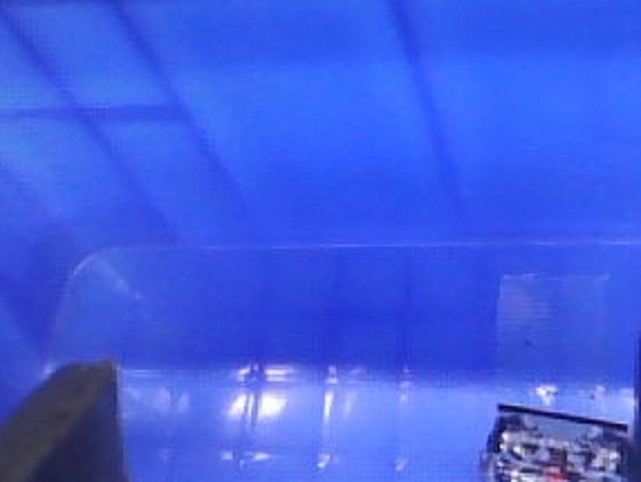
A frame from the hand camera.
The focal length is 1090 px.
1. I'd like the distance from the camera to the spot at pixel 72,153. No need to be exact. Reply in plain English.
The range from the camera to the spot at pixel 72,153 is 12in.
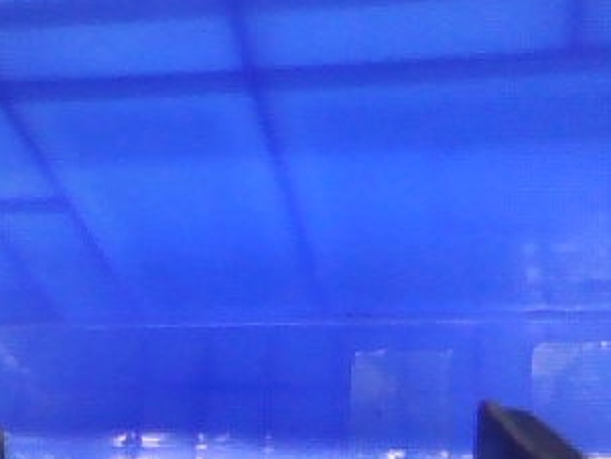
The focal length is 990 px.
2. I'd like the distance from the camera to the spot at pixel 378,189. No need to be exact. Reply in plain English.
The range from the camera to the spot at pixel 378,189 is 10in.
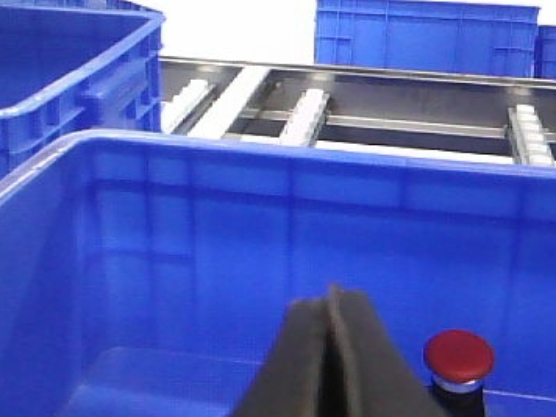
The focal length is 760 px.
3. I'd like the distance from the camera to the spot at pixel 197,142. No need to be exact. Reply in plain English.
The range from the camera to the spot at pixel 197,142 is 18in.
